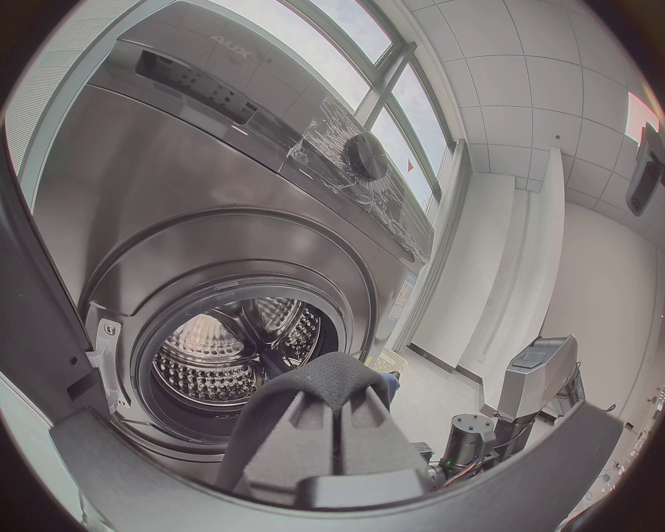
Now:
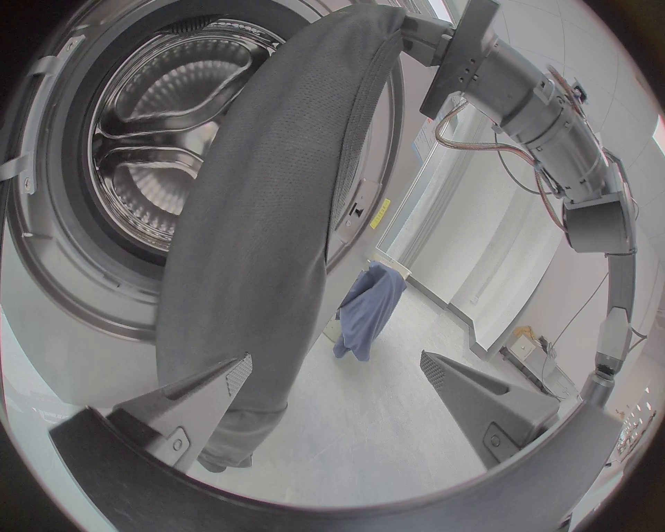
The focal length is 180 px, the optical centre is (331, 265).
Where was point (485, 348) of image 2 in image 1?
[494, 408]
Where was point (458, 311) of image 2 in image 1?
[467, 371]
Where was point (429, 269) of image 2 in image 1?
[432, 336]
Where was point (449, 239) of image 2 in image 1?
[447, 304]
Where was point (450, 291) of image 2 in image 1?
[456, 354]
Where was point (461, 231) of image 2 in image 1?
[458, 295]
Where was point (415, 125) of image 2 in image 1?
[387, 306]
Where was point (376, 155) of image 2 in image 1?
[357, 340]
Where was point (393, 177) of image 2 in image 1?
[372, 343]
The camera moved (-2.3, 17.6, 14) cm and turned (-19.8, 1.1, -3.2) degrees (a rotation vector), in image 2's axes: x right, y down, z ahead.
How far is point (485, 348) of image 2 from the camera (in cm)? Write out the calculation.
Match in image 1: (494, 408)
Lens distortion: too large to triangulate
Estimated depth ≈ 118.4 cm
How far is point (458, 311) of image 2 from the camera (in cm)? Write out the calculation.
Match in image 1: (467, 371)
Lens distortion: too large to triangulate
Estimated depth ≈ 203.8 cm
